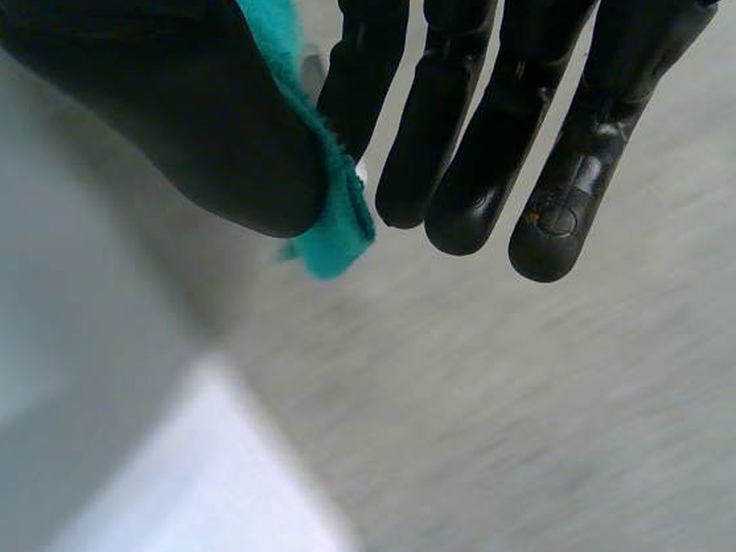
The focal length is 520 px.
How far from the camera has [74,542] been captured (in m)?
0.344

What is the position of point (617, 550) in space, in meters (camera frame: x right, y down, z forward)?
(0.289, 0.318, 0.595)

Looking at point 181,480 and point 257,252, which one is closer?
point 181,480

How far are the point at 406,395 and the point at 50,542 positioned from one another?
1.183 feet

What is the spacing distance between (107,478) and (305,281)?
0.274 meters

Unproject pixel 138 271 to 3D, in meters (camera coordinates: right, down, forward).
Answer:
(-0.259, -0.005, 0.593)

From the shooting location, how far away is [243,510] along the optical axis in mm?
499

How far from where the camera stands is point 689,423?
56.5cm

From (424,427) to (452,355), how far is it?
9.1 cm

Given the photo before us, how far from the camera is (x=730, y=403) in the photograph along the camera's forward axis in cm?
55.7

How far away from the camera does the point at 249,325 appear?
60.8 centimetres

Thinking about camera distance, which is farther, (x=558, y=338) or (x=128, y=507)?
(x=558, y=338)

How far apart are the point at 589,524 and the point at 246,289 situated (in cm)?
48.0

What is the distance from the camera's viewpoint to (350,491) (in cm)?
62.3

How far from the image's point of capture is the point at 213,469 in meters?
0.500

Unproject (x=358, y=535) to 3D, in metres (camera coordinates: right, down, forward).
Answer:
(-0.011, 0.313, 0.630)

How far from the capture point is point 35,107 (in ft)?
1.957

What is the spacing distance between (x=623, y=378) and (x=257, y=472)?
16.19 inches

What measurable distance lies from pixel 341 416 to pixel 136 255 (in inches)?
11.87

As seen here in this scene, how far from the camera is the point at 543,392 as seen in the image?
58.0 centimetres
